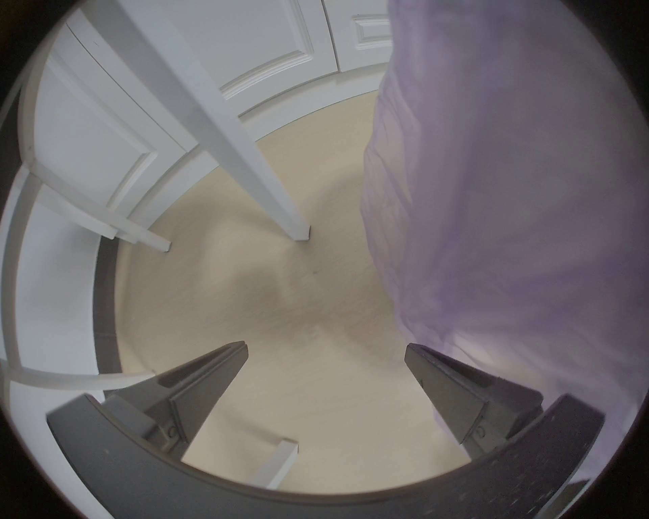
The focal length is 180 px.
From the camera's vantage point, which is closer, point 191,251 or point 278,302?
point 278,302

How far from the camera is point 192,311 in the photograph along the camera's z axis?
0.278 meters

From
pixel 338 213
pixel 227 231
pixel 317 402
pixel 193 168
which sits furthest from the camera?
pixel 193 168

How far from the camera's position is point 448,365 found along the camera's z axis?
0.193ft

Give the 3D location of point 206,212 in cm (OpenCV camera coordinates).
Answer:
(-26.8, -10.8, 34.6)

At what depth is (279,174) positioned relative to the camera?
0.324m

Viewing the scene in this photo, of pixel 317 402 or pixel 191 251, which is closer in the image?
pixel 317 402

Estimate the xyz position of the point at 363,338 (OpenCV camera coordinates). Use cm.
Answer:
(5.0, 10.0, 20.8)

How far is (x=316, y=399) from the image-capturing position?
19.6 centimetres

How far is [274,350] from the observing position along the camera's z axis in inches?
8.90

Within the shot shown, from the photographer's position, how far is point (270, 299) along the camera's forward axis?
249 millimetres

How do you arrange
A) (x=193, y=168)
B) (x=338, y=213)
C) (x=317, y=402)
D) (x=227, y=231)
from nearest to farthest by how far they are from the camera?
(x=317, y=402) → (x=338, y=213) → (x=227, y=231) → (x=193, y=168)

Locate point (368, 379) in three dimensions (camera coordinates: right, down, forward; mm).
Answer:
(56, 151, 191)

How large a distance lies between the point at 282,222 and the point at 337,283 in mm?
107

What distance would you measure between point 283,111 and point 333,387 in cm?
55.5

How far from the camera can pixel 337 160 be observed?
0.990ft

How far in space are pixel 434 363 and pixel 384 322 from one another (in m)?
0.151

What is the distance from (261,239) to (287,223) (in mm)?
96

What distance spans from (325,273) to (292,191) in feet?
0.545

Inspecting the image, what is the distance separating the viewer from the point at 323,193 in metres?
0.285

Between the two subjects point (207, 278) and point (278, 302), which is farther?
point (207, 278)

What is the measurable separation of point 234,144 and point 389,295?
0.226 meters

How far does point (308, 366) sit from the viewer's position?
8.31 inches
